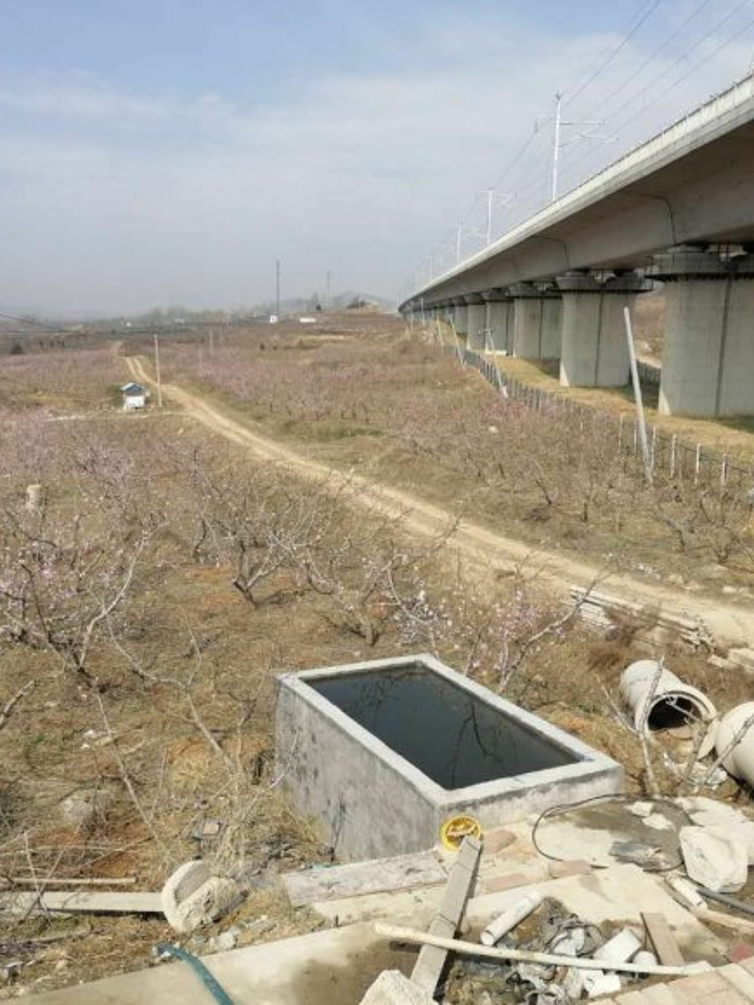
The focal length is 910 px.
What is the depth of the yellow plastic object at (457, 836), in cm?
618.8
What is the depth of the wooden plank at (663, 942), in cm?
518.4
